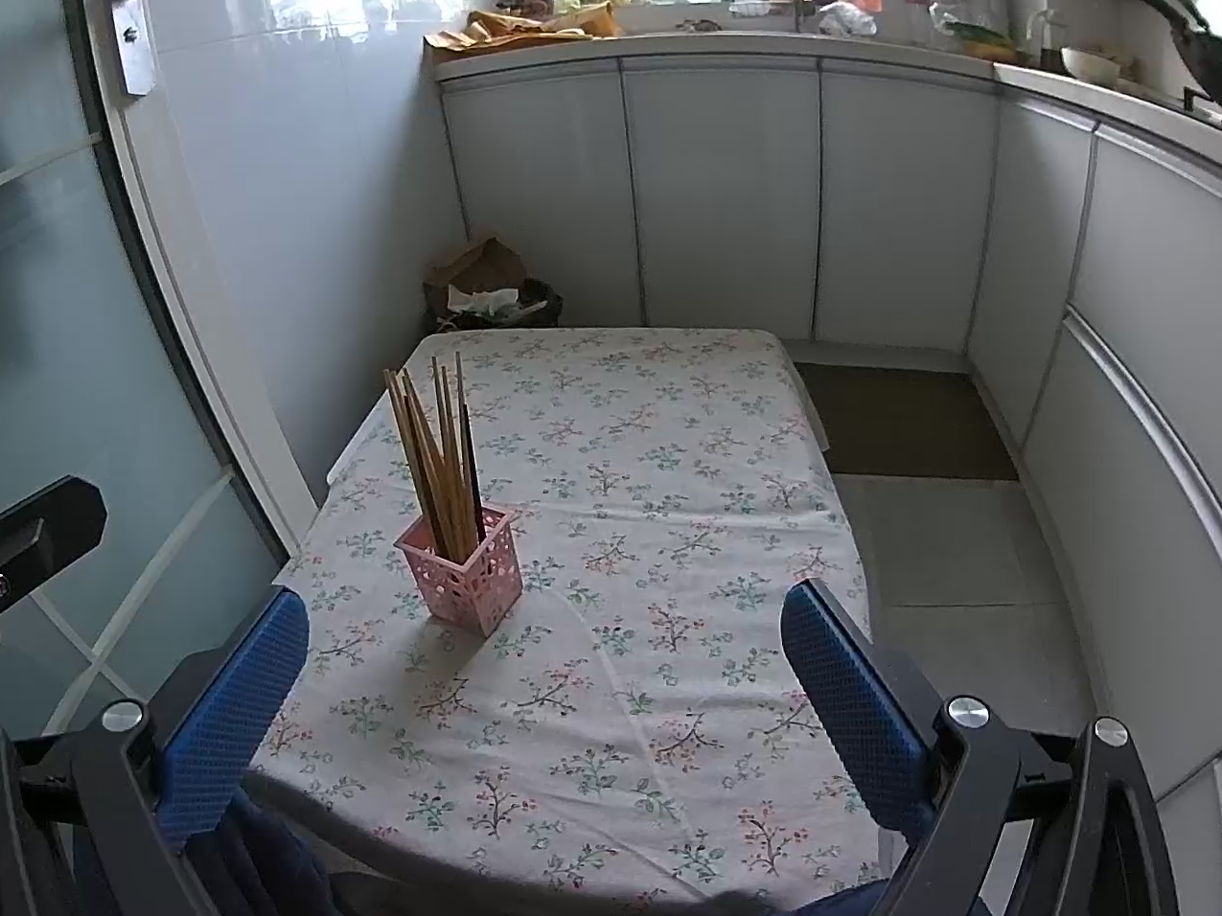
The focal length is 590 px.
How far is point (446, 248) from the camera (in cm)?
124.6
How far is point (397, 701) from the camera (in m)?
0.46
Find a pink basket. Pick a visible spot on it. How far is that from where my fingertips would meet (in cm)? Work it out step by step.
Where the fingertips would meet: at (551, 592), depth ≈ 12.9 cm
Pink basket: at (472, 596), depth ≈ 47.9 cm
Forward = object depth - fingertip depth = 47.9 - 12.9 = 35.0 cm
Right of the fingertips ≈ -6.2 cm
Down from the fingertips ≈ 10.3 cm
Straight-line distance = √(forward² + right² + down²) = √(35.0² + (-6.2)² + 10.3²) = 37.0 cm
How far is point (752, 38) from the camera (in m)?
0.90
